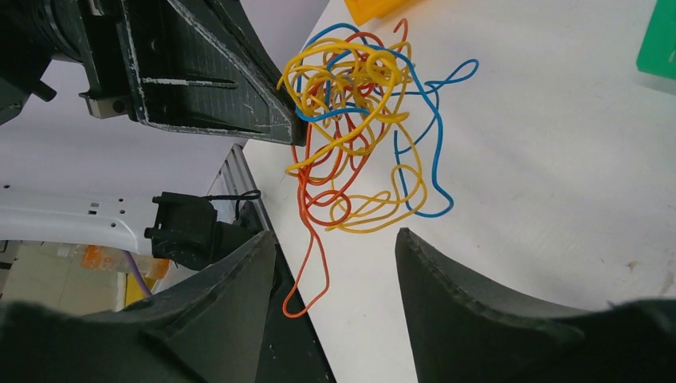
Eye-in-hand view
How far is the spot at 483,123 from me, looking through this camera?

29.6 cm

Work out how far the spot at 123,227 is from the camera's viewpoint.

41.6 cm

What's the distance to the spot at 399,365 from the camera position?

28.5 cm

